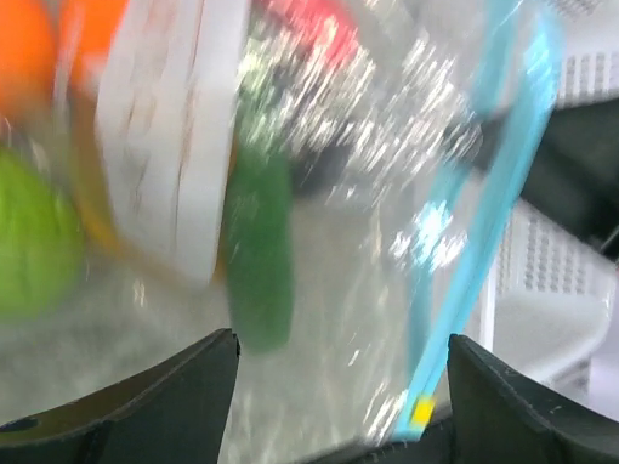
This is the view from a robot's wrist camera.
Query: From the fingertips, how far forward (along the gripper axis) is the white label at pixel (170, 79), in millimetres? Answer in JSON.
Result: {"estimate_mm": 60}
Query: Within 50 millimeters, is the end effector aimed at the white label at pixel (170, 79)? Answer in JSON.
Result: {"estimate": false}
Query: How far off are the gripper fingertips from the green fruit at pixel (29, 241), in millimetres? Answer in JSON.
Result: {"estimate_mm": 118}
